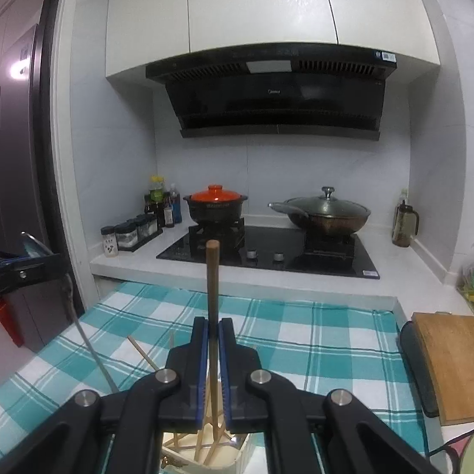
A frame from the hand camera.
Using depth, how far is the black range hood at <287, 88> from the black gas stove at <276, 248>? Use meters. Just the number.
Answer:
0.617
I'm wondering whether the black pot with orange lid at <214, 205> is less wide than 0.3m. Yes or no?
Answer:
Yes
